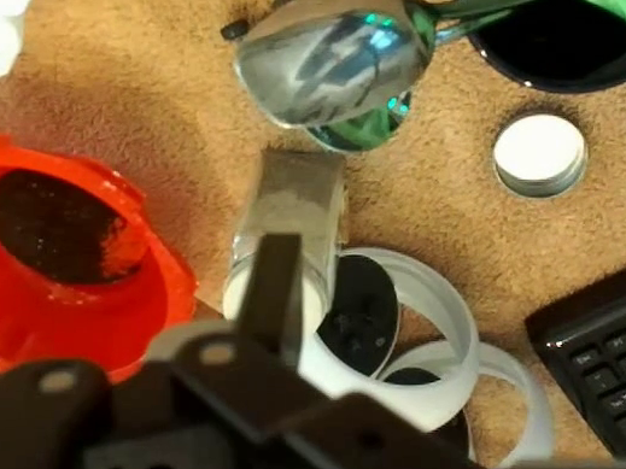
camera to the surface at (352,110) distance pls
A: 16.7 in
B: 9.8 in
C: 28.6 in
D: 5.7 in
B
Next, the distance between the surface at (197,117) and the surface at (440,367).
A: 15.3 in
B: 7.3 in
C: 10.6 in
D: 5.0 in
B
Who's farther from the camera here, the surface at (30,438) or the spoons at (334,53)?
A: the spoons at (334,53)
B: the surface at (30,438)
A
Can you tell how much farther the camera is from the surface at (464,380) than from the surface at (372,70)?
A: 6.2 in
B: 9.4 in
A
